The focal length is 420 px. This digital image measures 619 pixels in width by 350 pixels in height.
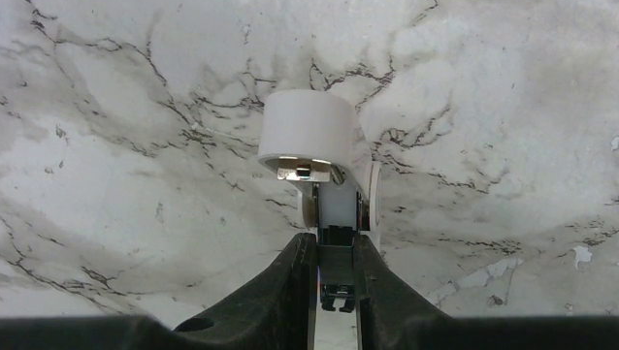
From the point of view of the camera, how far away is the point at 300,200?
5.84 inches

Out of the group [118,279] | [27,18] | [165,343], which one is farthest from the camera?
[118,279]

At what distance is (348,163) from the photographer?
9.7 cm

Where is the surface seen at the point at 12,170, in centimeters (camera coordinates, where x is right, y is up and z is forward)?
(-13.5, 0.2, 20.5)

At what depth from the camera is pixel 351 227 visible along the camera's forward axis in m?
0.15

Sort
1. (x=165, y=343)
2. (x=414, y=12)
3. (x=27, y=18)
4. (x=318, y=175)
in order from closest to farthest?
(x=165, y=343) → (x=318, y=175) → (x=414, y=12) → (x=27, y=18)

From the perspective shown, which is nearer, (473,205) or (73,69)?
(473,205)

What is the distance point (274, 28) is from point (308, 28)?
0.01 meters

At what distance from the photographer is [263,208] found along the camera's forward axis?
178mm

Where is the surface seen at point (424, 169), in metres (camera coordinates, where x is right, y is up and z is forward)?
(0.044, 0.002, 0.157)

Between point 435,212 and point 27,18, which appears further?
point 27,18

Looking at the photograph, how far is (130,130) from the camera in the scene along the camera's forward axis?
18.3cm

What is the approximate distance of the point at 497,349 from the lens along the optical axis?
30 mm

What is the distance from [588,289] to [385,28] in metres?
0.13

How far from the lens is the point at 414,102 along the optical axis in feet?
0.50

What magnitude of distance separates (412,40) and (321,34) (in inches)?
1.29

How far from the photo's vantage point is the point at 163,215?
19.1 cm

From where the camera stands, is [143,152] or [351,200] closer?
[351,200]

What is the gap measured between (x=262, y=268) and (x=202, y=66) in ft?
0.28

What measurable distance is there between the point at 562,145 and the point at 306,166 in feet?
0.33

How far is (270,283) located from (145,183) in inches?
4.44

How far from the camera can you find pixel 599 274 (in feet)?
0.49

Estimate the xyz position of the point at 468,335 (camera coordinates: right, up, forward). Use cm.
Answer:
(1.2, -1.3, 3.1)
